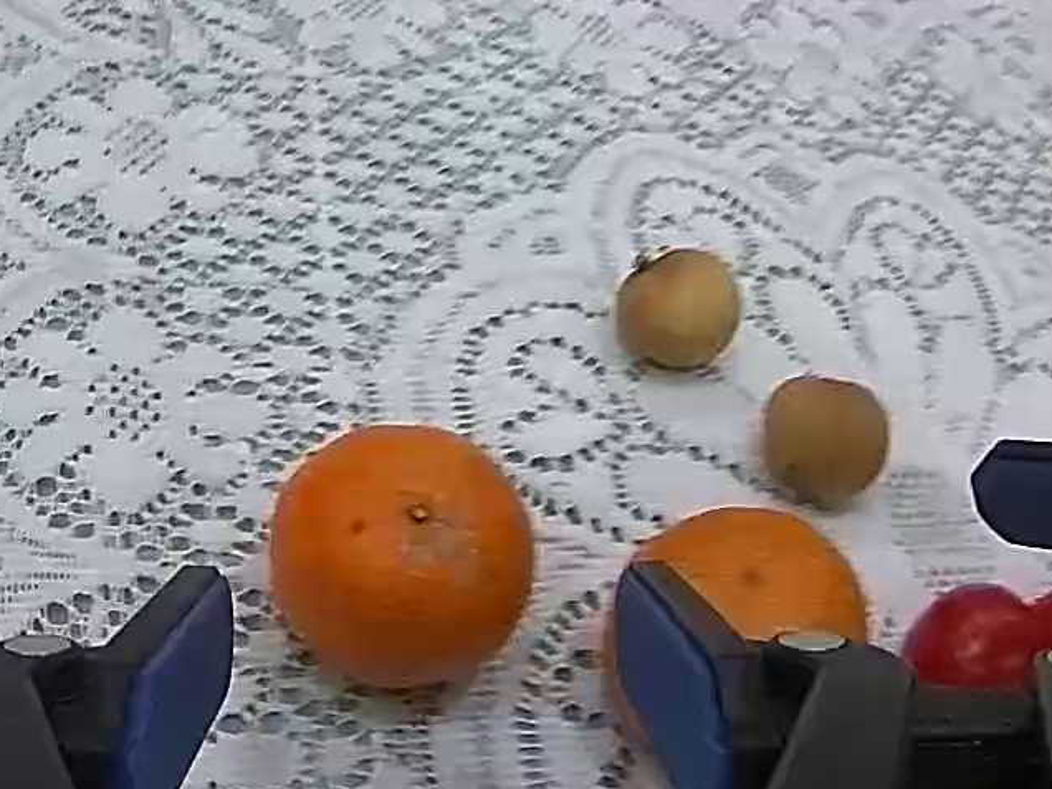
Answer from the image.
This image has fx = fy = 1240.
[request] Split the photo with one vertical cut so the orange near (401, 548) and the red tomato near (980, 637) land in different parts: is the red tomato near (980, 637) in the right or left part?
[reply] right
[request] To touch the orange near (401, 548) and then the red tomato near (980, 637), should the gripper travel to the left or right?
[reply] right
